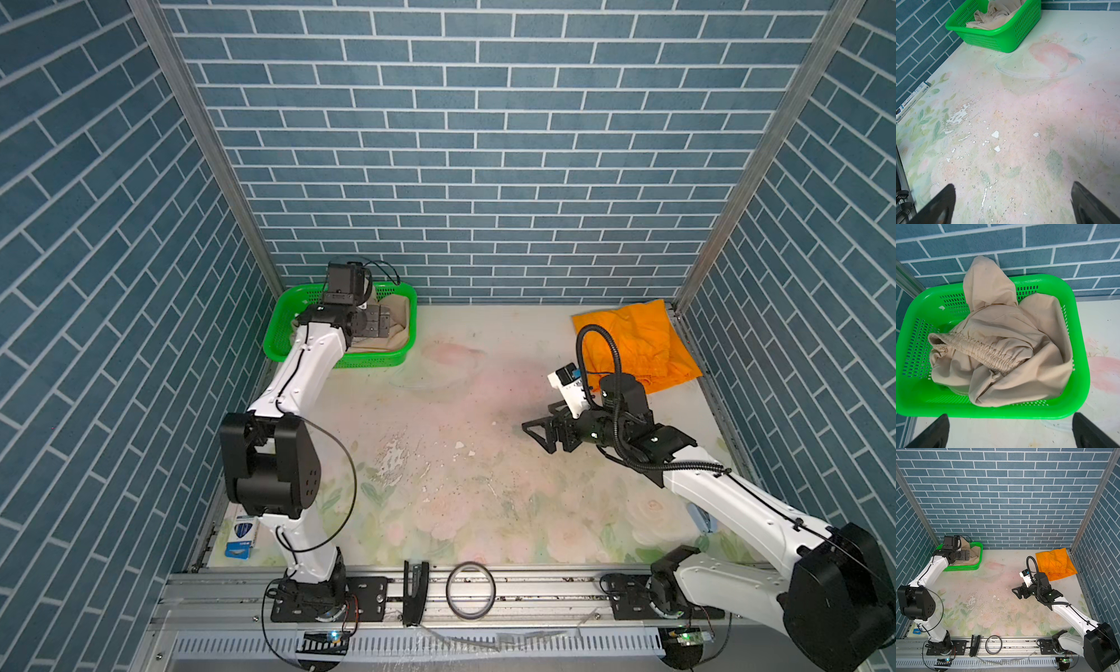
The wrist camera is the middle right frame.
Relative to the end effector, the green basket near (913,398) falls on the left.
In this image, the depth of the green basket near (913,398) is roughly 26.0 cm.
